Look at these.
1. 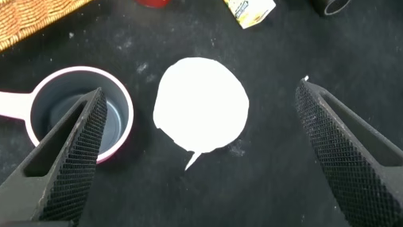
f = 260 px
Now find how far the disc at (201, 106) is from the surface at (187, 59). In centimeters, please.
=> 5.7 cm.
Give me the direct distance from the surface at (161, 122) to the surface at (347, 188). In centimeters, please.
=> 21.6 cm.
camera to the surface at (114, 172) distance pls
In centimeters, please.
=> 25.5 cm.
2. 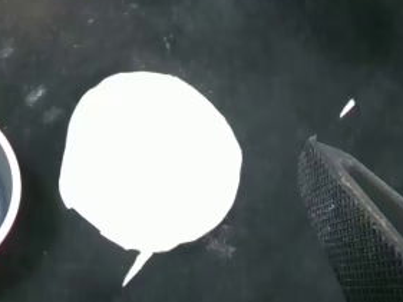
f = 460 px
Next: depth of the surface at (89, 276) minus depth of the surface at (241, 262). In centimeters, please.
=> -4.6 cm.
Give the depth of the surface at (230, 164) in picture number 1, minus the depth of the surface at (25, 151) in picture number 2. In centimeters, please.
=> 3.9 cm.
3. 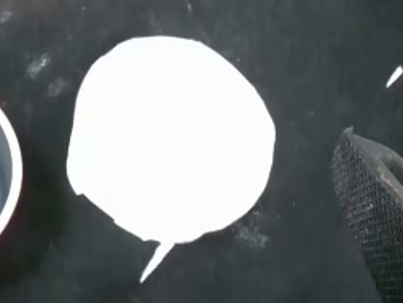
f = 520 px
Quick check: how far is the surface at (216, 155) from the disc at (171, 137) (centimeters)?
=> 2.4 cm.
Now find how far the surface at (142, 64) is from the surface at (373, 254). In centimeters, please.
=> 17.5 cm.
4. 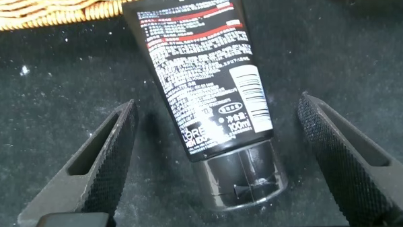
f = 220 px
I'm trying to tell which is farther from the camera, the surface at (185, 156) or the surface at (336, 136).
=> The surface at (185, 156).
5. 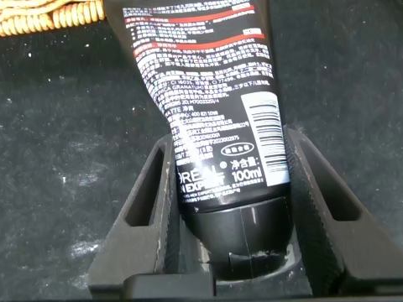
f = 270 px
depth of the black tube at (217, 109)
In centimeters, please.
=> 10.7 cm.
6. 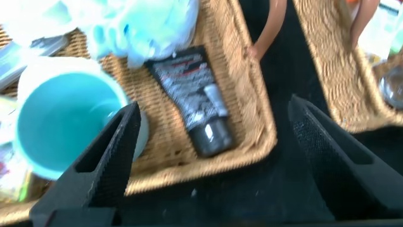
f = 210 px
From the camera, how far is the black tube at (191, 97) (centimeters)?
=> 21.4 cm.
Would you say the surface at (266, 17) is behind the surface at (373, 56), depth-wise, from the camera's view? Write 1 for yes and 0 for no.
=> 1
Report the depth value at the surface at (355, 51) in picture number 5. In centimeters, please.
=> 14.3 cm.
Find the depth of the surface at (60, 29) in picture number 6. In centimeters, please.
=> 22.8 cm.
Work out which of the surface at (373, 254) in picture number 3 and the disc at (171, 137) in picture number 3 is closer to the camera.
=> The surface at (373, 254) in picture number 3.
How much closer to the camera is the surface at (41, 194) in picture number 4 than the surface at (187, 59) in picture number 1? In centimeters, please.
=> 22.0 cm.
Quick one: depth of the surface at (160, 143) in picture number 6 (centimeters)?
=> 24.1 cm.
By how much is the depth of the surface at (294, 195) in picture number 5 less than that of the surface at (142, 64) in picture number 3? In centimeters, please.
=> 15.9 cm.
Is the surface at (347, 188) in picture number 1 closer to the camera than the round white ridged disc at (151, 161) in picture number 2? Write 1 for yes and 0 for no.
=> 1
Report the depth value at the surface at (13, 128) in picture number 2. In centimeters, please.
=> 26.5 cm.
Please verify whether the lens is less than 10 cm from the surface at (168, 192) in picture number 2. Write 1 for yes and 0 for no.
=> 0
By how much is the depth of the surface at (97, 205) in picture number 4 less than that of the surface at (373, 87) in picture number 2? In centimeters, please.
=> 33.2 cm.
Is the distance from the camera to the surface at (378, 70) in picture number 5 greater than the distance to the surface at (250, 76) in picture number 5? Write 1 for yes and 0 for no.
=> 1
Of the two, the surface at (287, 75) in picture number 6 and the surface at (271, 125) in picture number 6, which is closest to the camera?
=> The surface at (271, 125) in picture number 6.
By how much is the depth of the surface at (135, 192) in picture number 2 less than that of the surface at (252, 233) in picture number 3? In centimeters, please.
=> 4.2 cm.
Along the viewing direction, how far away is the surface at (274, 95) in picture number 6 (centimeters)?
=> 26.8 cm.
